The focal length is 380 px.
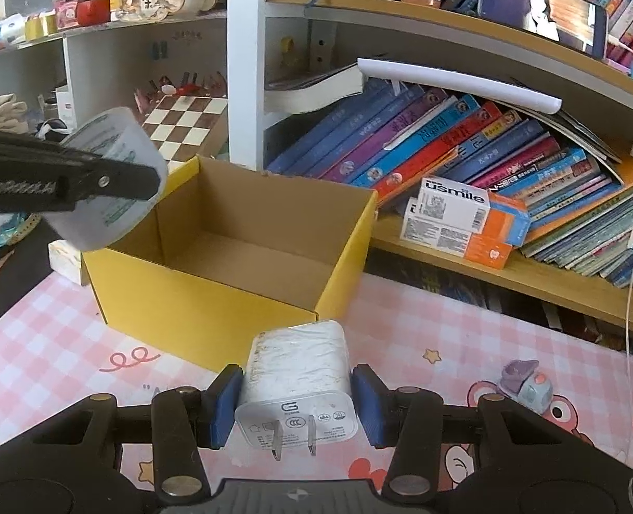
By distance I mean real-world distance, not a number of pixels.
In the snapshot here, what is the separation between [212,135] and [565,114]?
483 millimetres

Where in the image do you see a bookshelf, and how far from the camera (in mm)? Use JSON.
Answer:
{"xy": [489, 267], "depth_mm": 475}

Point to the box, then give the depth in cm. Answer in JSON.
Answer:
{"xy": [203, 309], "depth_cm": 30.8}

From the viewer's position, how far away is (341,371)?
0.128 metres

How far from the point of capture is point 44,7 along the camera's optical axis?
64.1cm

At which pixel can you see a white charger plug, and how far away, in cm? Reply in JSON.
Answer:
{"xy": [295, 376], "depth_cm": 12.7}

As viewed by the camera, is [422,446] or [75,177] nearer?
[422,446]

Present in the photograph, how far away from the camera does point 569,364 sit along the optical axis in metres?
0.398

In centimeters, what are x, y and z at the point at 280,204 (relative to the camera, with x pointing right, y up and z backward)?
(-4.4, 6.5, -48.1)

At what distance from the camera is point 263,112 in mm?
449

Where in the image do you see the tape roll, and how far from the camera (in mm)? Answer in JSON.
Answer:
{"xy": [110, 221], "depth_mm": 192}

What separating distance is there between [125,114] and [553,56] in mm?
392

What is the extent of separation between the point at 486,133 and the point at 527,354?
0.277m

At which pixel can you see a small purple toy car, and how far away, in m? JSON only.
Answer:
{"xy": [526, 386], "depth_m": 0.322}

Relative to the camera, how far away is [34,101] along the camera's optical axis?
79.7 cm

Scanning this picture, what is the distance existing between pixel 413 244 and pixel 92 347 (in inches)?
15.99

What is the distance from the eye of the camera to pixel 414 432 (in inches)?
2.88

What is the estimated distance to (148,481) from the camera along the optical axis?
25.6 centimetres

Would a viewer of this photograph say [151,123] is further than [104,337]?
Yes

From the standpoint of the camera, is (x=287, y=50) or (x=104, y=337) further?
(x=287, y=50)

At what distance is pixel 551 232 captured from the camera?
475 millimetres

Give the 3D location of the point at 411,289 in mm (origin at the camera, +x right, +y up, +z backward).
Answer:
(122, -41, -487)
